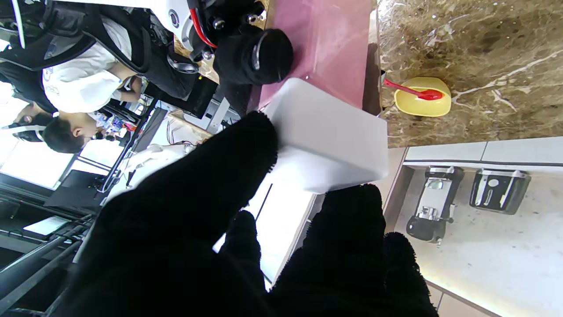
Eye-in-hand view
What's the depth to pixel (488, 182)? No need to be exact.
Answer:
23 in.
please estimate depth for pixel (38, 190)
No need to be exact.
Answer:
111 in.
depth of pixel (12, 254)
No need to be exact.
Answer:
95 in.
nearer the camera? pixel (406, 120) or pixel (57, 168)
Answer:
Pixel (406, 120).
I need to know which of pixel (395, 193) and pixel (519, 172) is farther from the camera.
Answer:
Pixel (395, 193).
